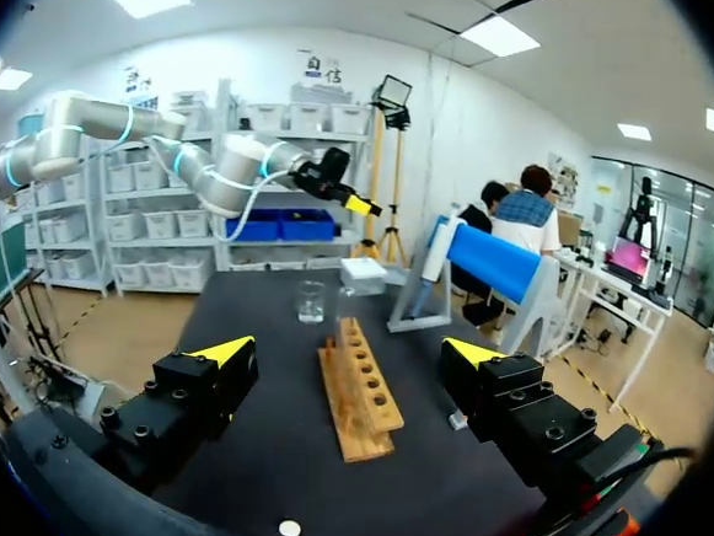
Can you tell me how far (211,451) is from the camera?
0.247 metres

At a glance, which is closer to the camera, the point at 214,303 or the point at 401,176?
the point at 214,303

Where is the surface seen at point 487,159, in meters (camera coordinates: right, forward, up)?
(1.670, 2.791, 1.351)

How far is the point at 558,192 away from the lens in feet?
10.941

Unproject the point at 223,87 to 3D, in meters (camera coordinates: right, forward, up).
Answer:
(-0.990, 1.382, 1.314)

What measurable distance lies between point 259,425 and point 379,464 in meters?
0.178

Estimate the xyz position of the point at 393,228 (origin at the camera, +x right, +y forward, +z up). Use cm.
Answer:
(32.4, 224.5, 34.9)

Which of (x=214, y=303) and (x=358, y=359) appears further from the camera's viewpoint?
(x=214, y=303)

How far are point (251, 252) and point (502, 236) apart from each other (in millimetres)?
1967

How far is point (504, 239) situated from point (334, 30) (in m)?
2.523

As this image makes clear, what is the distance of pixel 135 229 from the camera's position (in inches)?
64.23

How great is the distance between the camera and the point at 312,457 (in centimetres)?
27.5

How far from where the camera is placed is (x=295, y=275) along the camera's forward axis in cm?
82.3

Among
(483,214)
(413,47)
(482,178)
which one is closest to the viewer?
(483,214)

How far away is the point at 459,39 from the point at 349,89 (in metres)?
1.312

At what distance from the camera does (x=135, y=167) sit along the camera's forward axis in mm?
1396

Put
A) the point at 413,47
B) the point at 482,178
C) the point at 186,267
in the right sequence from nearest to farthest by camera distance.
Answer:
1. the point at 186,267
2. the point at 413,47
3. the point at 482,178

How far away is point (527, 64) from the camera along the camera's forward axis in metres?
1.732

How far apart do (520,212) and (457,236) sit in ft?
3.445

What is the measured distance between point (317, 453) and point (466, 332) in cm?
44.1

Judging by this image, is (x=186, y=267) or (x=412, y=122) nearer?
(x=186, y=267)

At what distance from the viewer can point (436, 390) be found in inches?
16.01

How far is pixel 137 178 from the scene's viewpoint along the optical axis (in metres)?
1.443
